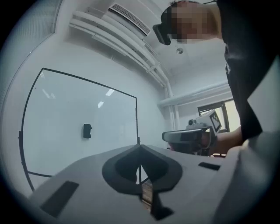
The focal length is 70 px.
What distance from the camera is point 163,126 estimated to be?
217.7 centimetres

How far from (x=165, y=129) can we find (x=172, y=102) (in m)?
0.979

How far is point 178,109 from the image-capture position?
6.920 feet

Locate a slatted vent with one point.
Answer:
[129,18]

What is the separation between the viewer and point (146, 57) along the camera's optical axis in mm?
1276

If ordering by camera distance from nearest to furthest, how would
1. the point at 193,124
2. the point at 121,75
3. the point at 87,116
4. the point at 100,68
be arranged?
the point at 193,124 < the point at 87,116 < the point at 100,68 < the point at 121,75

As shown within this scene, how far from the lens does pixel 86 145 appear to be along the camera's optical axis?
429 millimetres

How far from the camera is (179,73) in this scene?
82.73 inches

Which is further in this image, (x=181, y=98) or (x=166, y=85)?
(x=166, y=85)

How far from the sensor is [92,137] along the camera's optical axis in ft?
1.579

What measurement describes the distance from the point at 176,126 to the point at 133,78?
6.272ft

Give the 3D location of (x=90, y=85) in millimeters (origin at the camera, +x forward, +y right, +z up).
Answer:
(551, -501, 276)

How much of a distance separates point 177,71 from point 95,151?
3.184 metres

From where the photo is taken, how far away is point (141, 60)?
1332 millimetres

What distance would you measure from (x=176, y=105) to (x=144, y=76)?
143.2cm

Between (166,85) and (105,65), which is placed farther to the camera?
(166,85)

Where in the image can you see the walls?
(87, 57)

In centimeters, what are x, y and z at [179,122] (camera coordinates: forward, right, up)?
(198.4, 130.2, -33.4)

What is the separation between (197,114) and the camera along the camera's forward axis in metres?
1.702
